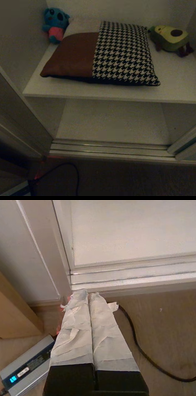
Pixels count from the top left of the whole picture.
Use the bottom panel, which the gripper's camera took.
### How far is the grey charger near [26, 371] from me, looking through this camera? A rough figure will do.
It's roughly 60 cm from the lens.

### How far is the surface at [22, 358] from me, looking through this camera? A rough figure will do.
It's roughly 62 cm from the lens.

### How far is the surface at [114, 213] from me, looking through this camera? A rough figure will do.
It's roughly 87 cm from the lens.

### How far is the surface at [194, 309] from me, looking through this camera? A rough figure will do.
It's roughly 76 cm from the lens.

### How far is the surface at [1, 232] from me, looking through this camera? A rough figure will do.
It's roughly 41 cm from the lens.

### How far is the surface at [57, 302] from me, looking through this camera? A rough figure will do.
It's roughly 75 cm from the lens.

